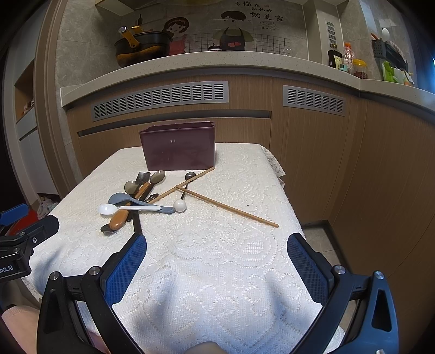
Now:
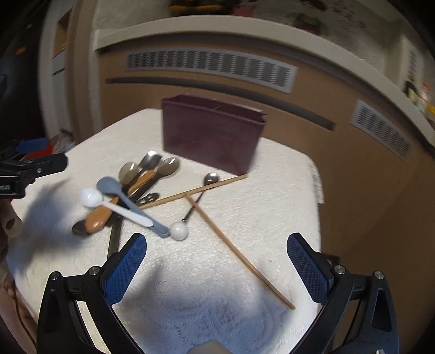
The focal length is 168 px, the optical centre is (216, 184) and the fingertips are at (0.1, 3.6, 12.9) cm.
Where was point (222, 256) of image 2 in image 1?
[214, 211]
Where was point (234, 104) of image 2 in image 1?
[190, 122]
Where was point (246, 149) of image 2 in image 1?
[208, 153]
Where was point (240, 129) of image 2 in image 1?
[200, 141]
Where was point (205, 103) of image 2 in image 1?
[170, 127]
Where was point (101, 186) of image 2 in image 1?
[113, 200]
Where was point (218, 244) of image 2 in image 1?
[209, 206]
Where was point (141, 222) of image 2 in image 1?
[153, 209]
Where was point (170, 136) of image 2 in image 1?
[150, 160]
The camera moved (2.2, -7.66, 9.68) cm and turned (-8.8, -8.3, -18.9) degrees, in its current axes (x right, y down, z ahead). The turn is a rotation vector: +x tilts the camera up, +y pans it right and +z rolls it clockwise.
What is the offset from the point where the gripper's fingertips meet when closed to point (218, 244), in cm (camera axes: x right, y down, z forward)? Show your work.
Match in image 1: (209, 206)
Lens distortion: small
Without the rotation = (209, 206) rotated by (8.8, 8.3, 18.9) degrees = (230, 181)
Disparity in y = 181 − 244 = -63 px
Pixels from centre = 181 − 184 = -3 px
Depth = (focal length × move down − pixels from centre × move ahead) / disparity = (168 × (-7.66) − (-3) × 9.68) / (-63) = (-1286.88 − (-29.04)) / (-63) = -1257.84 / (-63) = 20.0 cm
Right of the camera ≈ 0.3 cm
Down from the camera ≈ 7.5 cm
Offset = (right, down, depth) − fingertips = (0.3, 7.5, 20.0) − (0.1, 3.6, 12.9) = (0.2, 3.9, 7.1) cm
Would the fingertips close on that exact spot? no
